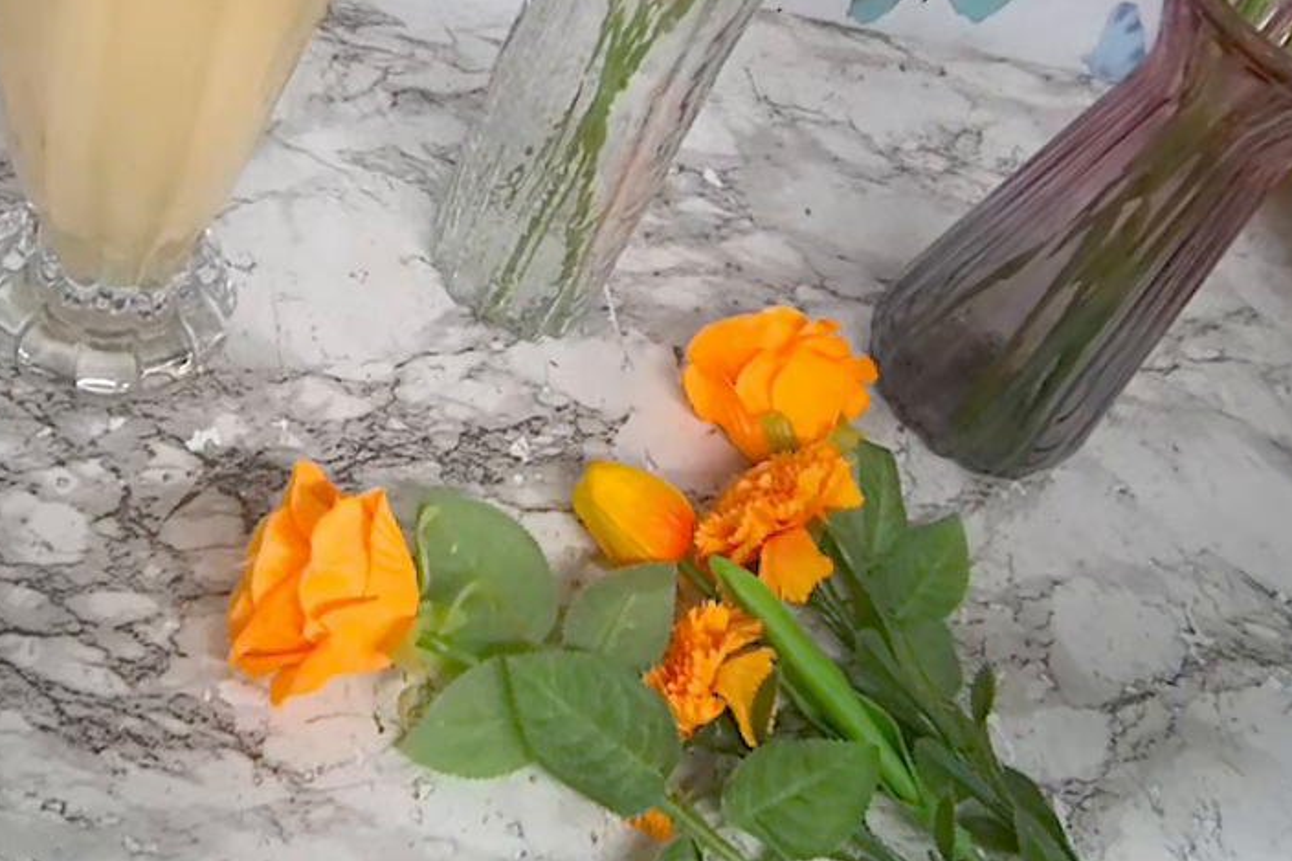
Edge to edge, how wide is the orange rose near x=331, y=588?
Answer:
I'd say 5.3 centimeters.
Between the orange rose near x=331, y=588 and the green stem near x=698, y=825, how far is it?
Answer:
Roughly 13.3 centimeters.
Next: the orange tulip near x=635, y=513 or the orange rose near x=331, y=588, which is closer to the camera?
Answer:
Pretty sure it's the orange rose.
